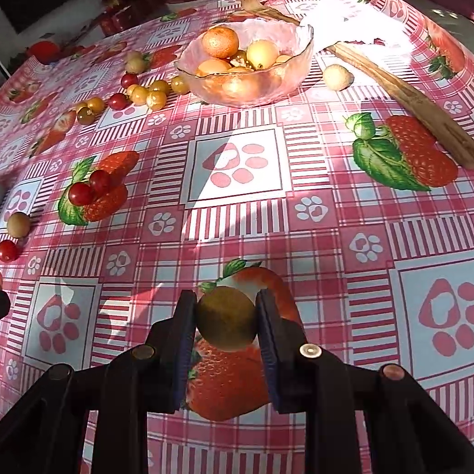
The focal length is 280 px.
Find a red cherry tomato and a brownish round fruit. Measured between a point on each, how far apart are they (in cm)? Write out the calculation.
Red cherry tomato: at (7, 251), depth ≈ 20.4 cm
Brownish round fruit: at (225, 315), depth ≈ 10.3 cm
Difference across the image ≈ 20.3 cm
Depth difference = 20.4 - 10.3 = 10.1 cm
Straight-line distance = √(difference across the image² + depth difference²) = √(20.3² + 10.1²) = 22.7 cm
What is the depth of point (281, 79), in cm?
19.0
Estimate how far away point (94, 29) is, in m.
2.188
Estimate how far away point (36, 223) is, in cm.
23.1
